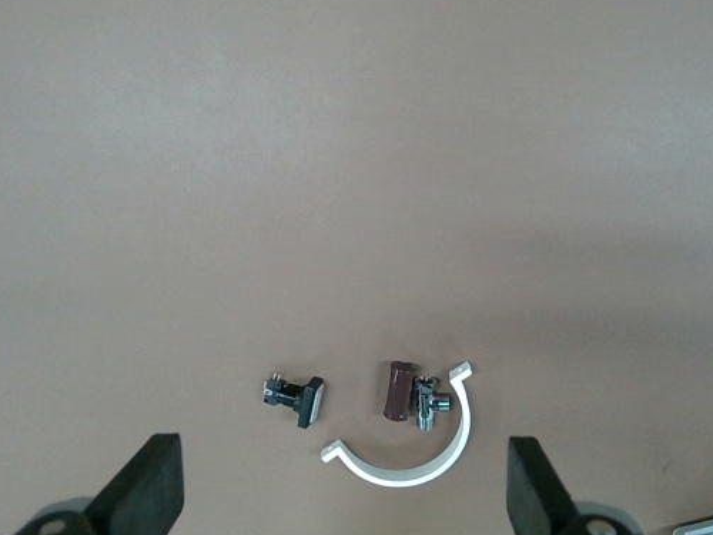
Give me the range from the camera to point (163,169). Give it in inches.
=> Approximately 24.0 inches.
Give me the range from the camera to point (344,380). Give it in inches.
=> Approximately 25.1 inches.
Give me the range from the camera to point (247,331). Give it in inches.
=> Approximately 25.0 inches.
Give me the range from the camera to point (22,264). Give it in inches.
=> Approximately 25.1 inches.
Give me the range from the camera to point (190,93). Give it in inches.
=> Approximately 23.3 inches.
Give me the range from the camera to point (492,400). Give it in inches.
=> Approximately 24.9 inches.
